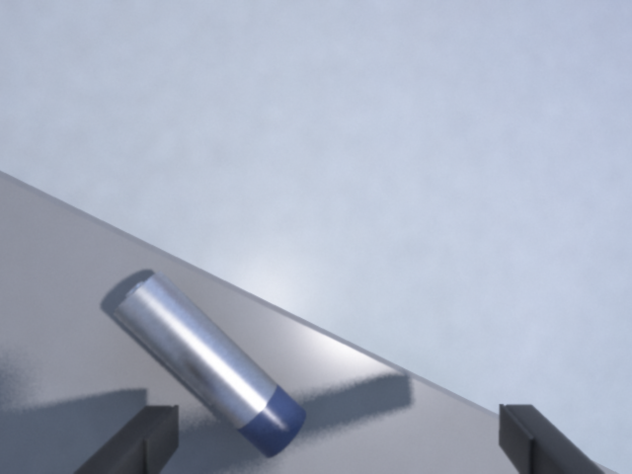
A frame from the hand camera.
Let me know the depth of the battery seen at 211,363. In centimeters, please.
about 14.8 centimeters
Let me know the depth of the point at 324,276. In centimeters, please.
about 81.0 centimeters
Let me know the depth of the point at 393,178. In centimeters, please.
about 85.3 centimeters
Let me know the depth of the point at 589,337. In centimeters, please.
about 91.3 centimeters
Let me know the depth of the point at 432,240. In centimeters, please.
about 85.9 centimeters
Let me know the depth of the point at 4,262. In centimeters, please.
about 15.5 centimeters
